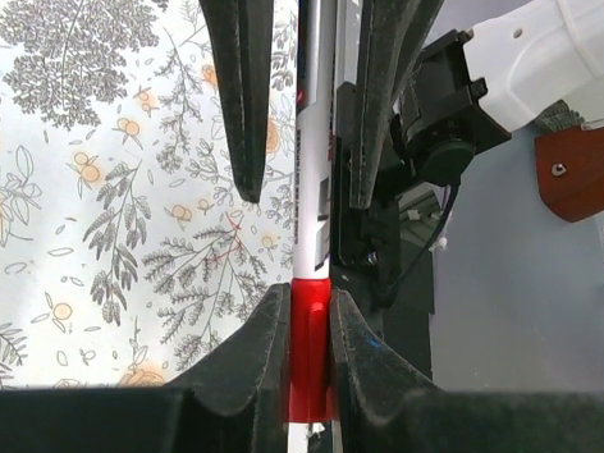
The photo places the spot at pixel 92,150 at a depth of 32 cm.
The spot at pixel 349,60 sits 53 cm from the camera.
The distance from the camera to the spot at pixel 573,17 is 29 cm.
The spot at pixel 311,95 has a depth from the camera of 13 cm.
Looking through the camera, the spot at pixel 150,241 is about 32 cm away.
